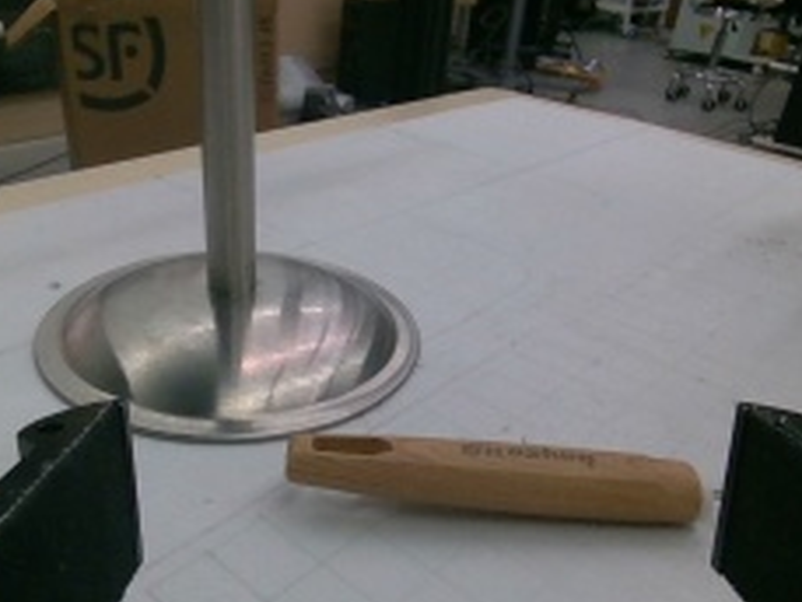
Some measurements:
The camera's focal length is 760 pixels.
How wide should I open the fingers to get around the wooden handle at <495, 477>?

Approximately 2.0 centimeters

How long do you think the wooden handle at <495, 477> is?

Approximately 12.2 centimeters

